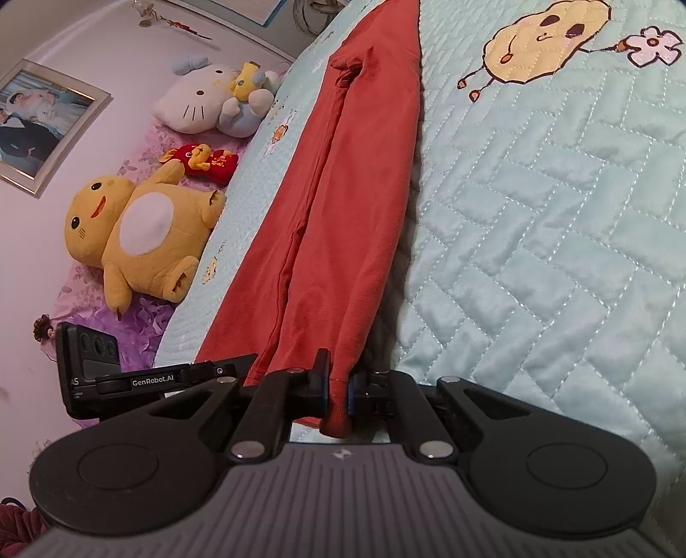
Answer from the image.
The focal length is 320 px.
Question: What distance is the spot at (446, 48) from the camera at?
Answer: The camera's distance to the spot at (446, 48) comes out to 20.2 cm.

Question: does the camera sit more than 20 cm from the spot at (372, 53)
Answer: Yes.

Question: Between the spot at (298, 87) and the spot at (353, 124), which is nearer the lens?
Answer: From the camera's viewpoint, the closer of the spot at (353, 124) and the spot at (298, 87) is the spot at (353, 124).

Question: How much farther from the viewer is the spot at (198, 22) than the spot at (526, 49)?
Answer: The depth offset of the spot at (198, 22) relative to the spot at (526, 49) is 157.3 cm.

Question: Kindly provide the distance between the spot at (552, 197) and the spot at (372, 53).
Answer: The actual distance between the spot at (552, 197) and the spot at (372, 53) is close to 30.5 cm.

Question: What's the camera depth reading for the spot at (552, 197)?
Answer: The spot at (552, 197) lies at roughly 9.7 cm from the camera.

